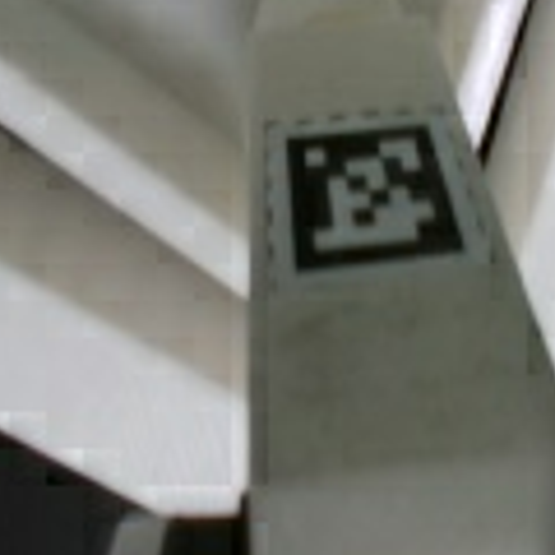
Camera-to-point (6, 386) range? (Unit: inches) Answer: The camera is 5.9 in from point (6, 386).
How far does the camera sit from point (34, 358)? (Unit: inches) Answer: Somewhere near 5.8 in.
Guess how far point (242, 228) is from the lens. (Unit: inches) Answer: It's roughly 5.6 in from the lens.
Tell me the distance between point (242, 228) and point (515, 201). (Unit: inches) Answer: Somewhere around 2.1 in.
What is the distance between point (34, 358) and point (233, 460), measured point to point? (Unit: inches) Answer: The distance is about 1.6 in.
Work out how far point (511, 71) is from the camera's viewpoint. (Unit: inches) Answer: Roughly 5.5 in from the viewpoint.
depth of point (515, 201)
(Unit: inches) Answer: Around 5.3 in.
